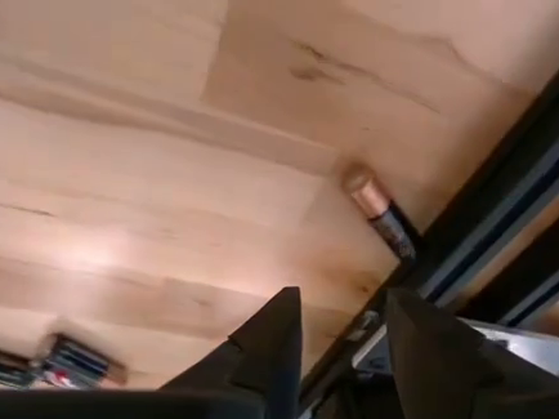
As a shutter curtain closes across the frame starting from the right, which is hidden last, the black frame rail located at (x=551, y=190) or the copper-topped battery located at (x=378, y=210)? the copper-topped battery
To help someone find the copper-topped battery located at (x=378, y=210), should I tell them to look left of the black frame rail located at (x=551, y=190) in the image? yes
